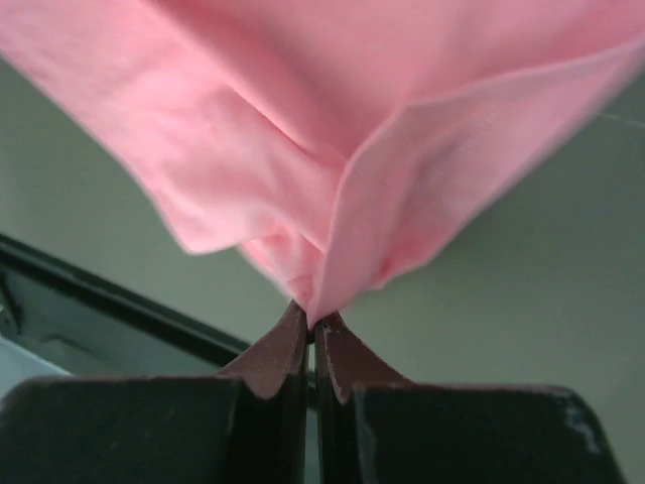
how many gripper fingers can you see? two
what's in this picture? A wrist camera view of a dark two-jawed gripper in front of a grey-green surface, with its tips closed on pink fabric.
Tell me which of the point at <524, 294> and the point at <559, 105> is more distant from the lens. The point at <524, 294>.
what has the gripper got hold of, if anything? a pink cloth
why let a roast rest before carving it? Resting helps the meat hold on to its juices, so less runs out when you cut it.
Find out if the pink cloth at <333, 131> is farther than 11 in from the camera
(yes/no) No.
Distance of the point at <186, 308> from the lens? 10.4 in.
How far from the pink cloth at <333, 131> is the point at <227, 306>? 5.5 in.
